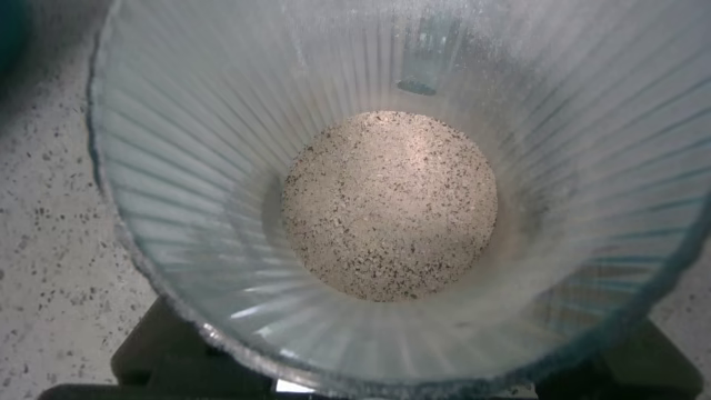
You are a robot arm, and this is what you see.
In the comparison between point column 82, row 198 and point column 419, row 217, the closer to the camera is point column 419, row 217.
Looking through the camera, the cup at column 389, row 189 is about 15.5 centimeters away.
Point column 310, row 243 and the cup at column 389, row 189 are 4.1 centimeters apart.
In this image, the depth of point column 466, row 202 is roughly 15.1 centimeters.
